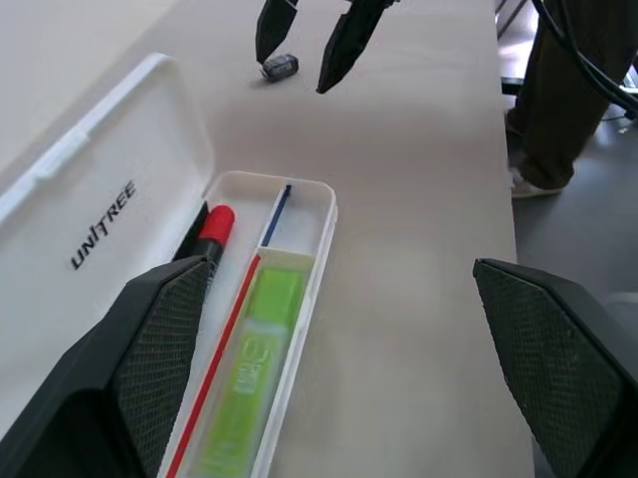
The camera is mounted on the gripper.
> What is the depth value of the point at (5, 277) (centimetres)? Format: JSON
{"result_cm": 14.4}
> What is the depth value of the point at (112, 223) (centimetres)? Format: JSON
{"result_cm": 19.6}
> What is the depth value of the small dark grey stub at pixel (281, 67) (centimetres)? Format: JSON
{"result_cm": 38.0}
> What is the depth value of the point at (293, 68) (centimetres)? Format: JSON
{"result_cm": 39.0}
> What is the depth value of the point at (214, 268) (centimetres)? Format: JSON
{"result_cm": 24.5}
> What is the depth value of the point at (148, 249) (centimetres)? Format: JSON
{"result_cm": 23.0}
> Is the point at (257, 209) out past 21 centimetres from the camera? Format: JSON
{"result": true}
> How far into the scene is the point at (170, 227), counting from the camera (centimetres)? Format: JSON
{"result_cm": 24.8}
